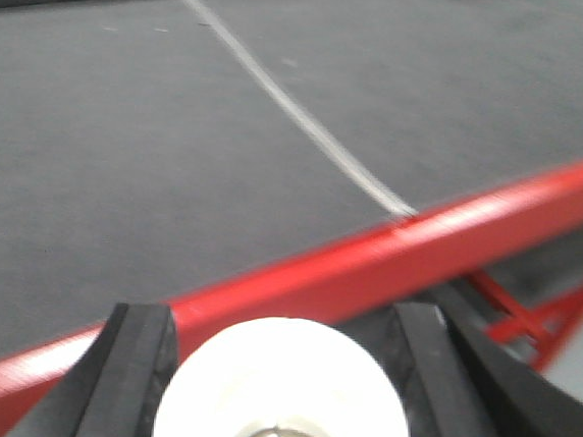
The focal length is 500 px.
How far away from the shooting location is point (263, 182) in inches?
25.95

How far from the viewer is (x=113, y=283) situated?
0.515 metres

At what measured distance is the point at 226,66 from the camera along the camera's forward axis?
0.918m

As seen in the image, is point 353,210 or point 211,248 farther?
point 353,210

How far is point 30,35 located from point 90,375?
106.7 centimetres

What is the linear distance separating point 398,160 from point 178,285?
366 millimetres

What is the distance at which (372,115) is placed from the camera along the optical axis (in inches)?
32.05

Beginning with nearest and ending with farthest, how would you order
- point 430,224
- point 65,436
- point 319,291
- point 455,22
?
point 65,436
point 319,291
point 430,224
point 455,22

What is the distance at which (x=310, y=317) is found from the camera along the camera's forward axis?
518 mm

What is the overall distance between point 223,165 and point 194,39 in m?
0.445

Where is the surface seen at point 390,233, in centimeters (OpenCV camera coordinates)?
(10.7, 1.6, 54.7)

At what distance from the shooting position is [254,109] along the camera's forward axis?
805 mm

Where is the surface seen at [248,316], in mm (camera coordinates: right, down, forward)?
(-42, 95, 491)

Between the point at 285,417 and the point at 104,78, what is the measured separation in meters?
0.849

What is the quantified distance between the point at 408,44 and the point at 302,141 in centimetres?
45.5

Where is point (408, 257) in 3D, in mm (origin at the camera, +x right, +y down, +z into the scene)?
(130, 43, 569)

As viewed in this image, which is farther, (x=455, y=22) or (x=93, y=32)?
(x=455, y=22)

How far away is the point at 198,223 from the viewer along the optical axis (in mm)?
591

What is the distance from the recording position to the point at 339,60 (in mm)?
966

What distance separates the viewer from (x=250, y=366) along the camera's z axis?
118mm

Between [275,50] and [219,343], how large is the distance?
0.941m

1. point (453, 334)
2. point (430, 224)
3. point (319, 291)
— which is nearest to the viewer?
point (453, 334)

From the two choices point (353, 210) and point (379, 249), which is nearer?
point (379, 249)
